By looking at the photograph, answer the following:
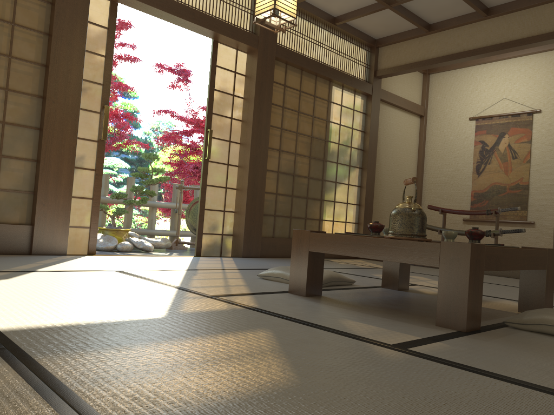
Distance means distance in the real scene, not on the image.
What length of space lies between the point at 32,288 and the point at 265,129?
11.2 ft

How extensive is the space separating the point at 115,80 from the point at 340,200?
6752mm

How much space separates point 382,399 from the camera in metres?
1.05

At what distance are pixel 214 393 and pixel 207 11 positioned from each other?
447cm

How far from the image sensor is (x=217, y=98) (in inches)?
197

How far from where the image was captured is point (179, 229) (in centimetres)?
719

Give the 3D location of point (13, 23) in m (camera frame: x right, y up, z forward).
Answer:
(-1.97, 1.38, 3.59)

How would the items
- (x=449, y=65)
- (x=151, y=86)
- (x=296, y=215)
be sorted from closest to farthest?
(x=296, y=215) → (x=449, y=65) → (x=151, y=86)

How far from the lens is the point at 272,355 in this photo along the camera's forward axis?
4.40 ft

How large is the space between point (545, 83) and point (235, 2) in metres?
4.16

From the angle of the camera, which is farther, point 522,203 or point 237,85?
point 522,203

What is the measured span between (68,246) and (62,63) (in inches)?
58.2

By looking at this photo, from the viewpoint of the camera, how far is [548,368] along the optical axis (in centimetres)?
142

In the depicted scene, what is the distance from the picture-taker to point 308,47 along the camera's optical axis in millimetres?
5759

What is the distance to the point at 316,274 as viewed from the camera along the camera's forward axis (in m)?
2.57

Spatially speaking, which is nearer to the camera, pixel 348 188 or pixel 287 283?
pixel 287 283

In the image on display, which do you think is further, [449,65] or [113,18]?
[449,65]

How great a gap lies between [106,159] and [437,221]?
7.09m

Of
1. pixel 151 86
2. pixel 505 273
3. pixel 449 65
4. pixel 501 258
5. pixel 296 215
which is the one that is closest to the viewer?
pixel 501 258

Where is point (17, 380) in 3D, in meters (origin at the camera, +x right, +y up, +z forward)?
(-0.54, -0.36, 1.00)

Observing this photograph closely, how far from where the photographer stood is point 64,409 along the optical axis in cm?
87

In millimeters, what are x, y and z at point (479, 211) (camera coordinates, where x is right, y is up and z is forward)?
(2500, -43, 5920)

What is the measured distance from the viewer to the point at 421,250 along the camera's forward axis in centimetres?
205
